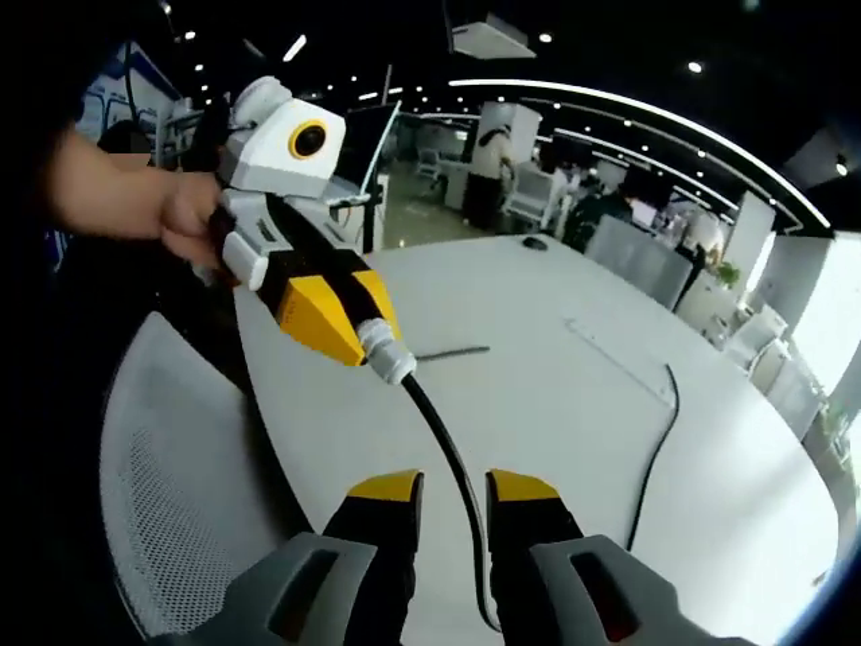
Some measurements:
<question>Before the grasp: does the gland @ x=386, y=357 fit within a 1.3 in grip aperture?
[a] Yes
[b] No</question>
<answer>[a] Yes</answer>
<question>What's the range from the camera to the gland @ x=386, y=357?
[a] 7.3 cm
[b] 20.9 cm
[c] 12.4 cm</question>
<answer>[c] 12.4 cm</answer>
